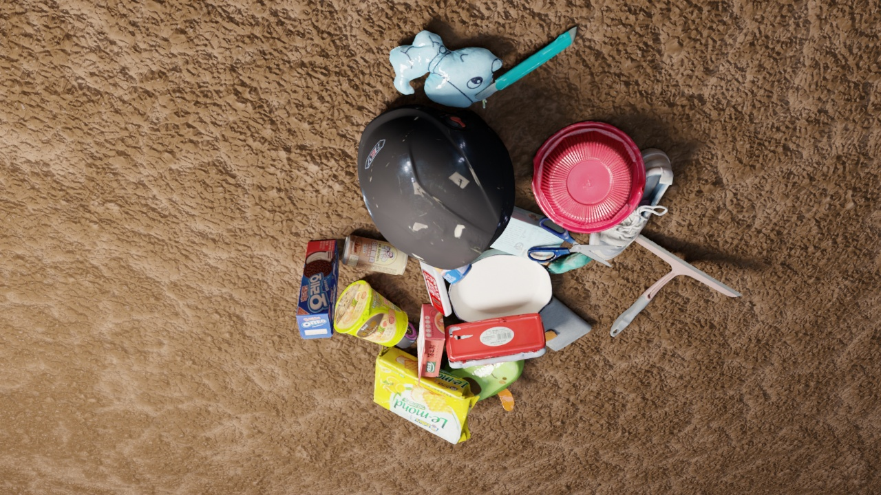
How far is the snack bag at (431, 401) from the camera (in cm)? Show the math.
Opposite edges: (374, 369), (467, 416)
Real size ≈ 22.5 cm
Size in pixels = sqrt((467 - 374)^2 + (416 - 369)^2) = 104 px
Focal length ≈ 630 px
Distance = focal length * real size / size in pixels = 630 * 22.5 / 104 = 136.3 cm
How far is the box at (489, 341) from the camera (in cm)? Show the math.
Opposite edges: (445, 347), (544, 334)
Real size ≈ 20.4 cm
Size in pixels = sqrt((544 - 445)^2 + (347 - 334)^2) = 100 px
Distance = focal length * real size / size in pixels = 630 * 20.4 / 100 = 128.5 cm
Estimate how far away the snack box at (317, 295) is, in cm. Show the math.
Opposite edges: (324, 239), (312, 338)
Real size ≈ 17.8 cm
Size in pixels = sqrt((324 - 312)^2 + (338 - 239)^2) = 100 px
Distance = focal length * real size / size in pixels = 630 * 17.8 / 100 = 112.1 cm
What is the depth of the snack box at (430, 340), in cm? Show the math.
Opposite edges: (431, 305), (431, 377)
Real size ≈ 14.9 cm
Size in pixels = 377 - 305 = 72 px
Distance = focal length * real size / size in pixels = 630 * 14.9 / 72 = 130.4 cm
